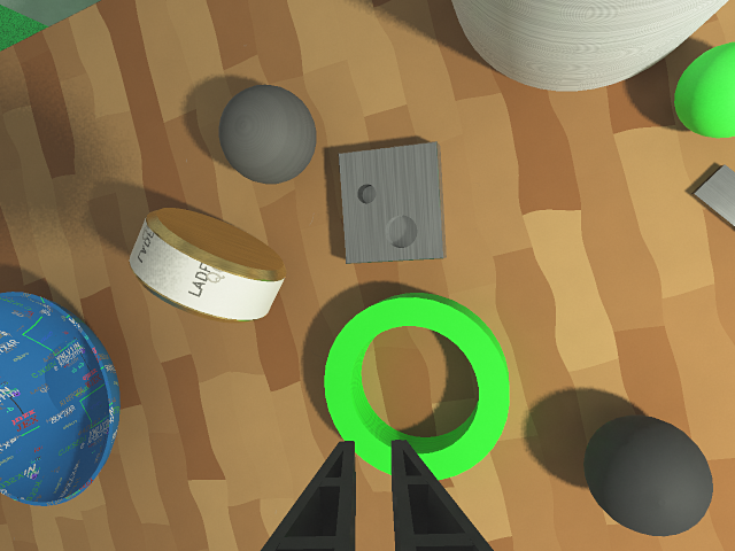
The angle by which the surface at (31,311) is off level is 48 degrees.
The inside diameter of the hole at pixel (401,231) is 19 mm.
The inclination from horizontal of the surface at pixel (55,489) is 58 degrees.
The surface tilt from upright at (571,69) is 2 degrees.
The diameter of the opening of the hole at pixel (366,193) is 11 mm.
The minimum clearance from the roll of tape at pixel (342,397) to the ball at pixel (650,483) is 42 mm.
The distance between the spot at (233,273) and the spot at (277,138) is 77 mm.
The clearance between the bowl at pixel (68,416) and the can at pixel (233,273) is 68 mm.
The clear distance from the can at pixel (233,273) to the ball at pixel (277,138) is 36 mm.
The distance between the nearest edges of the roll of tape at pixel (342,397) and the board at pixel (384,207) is 21 mm.
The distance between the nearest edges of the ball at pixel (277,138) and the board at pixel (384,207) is 14 mm.
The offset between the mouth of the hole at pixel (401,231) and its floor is 9 mm.
